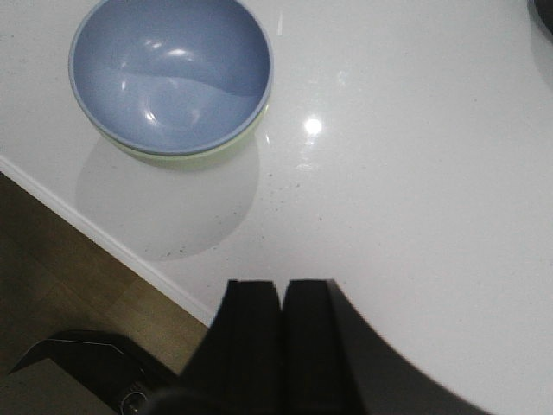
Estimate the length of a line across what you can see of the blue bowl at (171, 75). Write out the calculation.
Actual size ≈ 13.2 cm
Edges: (70, 78), (271, 78)
Size in pixels = 271 − 70 = 201 px
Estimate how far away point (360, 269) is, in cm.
31.3
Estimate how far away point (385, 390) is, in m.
0.070
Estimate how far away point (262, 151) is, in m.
0.349
